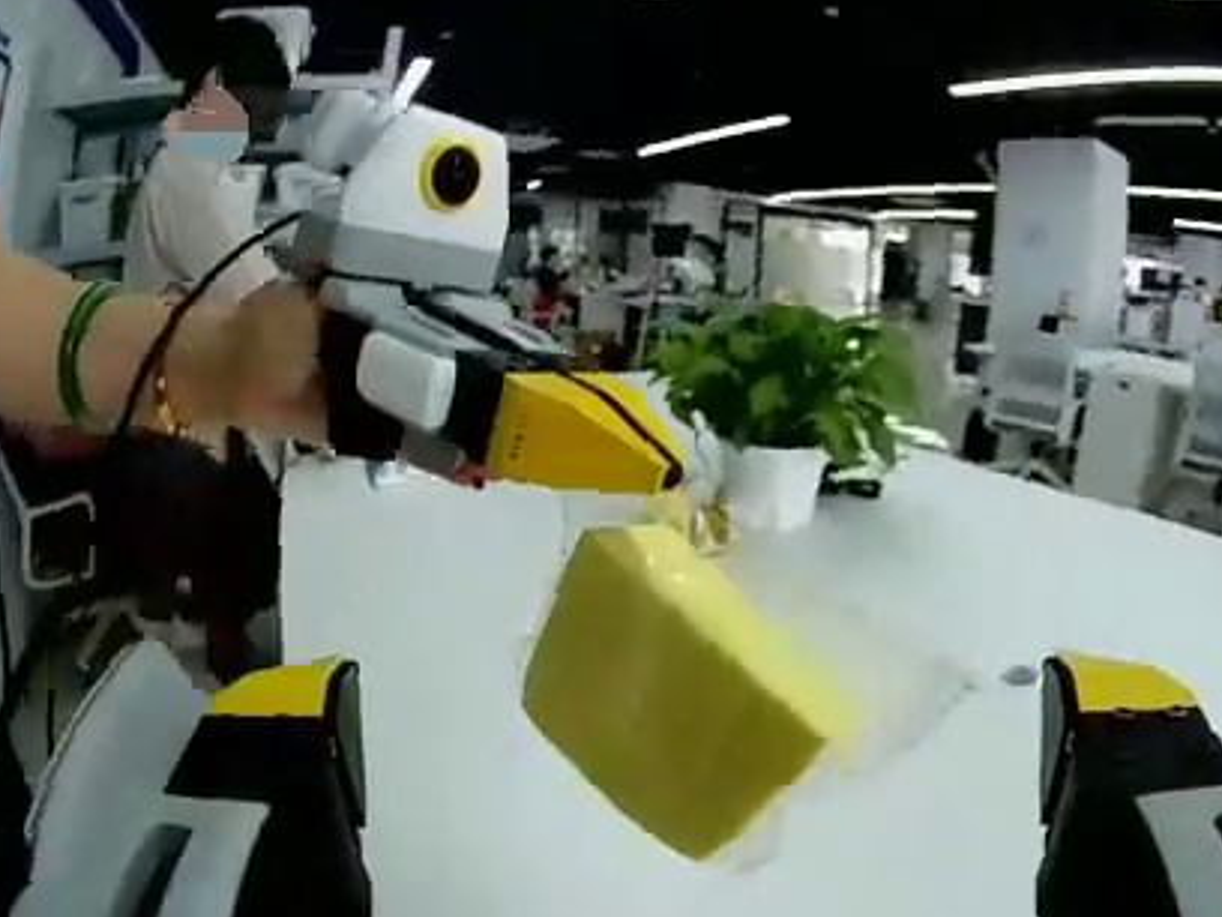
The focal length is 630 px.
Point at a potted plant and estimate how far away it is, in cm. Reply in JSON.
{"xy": [798, 388], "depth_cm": 80.8}
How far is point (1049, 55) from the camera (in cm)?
316.9
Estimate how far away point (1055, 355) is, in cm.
305.3
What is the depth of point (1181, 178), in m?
4.401
